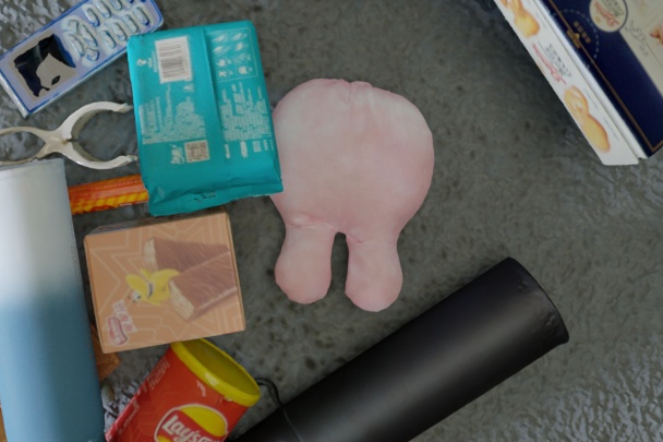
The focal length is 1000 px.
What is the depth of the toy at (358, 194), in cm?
70.0
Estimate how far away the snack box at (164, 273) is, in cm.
67.8
